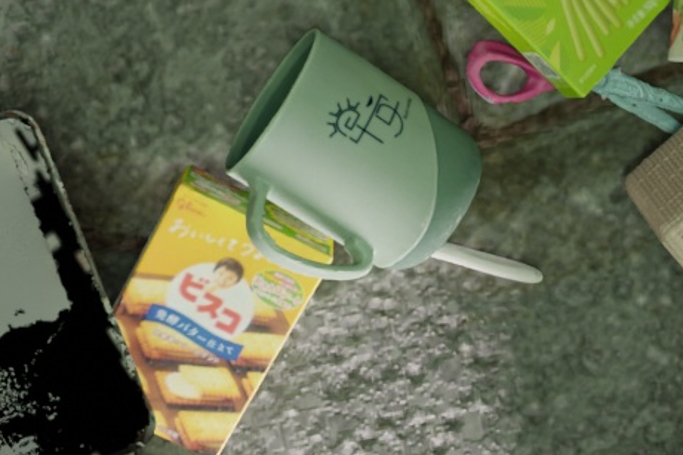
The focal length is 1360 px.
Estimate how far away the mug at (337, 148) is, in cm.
66.7
